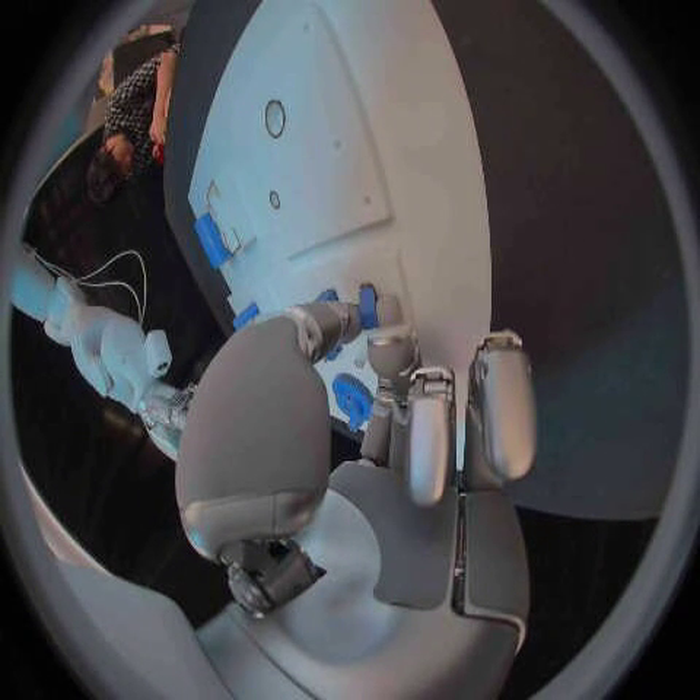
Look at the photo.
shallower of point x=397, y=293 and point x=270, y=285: point x=397, y=293
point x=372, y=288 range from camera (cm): 13.2
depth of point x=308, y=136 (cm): 9.3
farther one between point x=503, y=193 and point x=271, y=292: point x=271, y=292
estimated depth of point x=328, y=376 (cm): 26.6
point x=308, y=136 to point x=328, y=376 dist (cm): 22.0
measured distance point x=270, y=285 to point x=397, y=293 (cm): 15.9
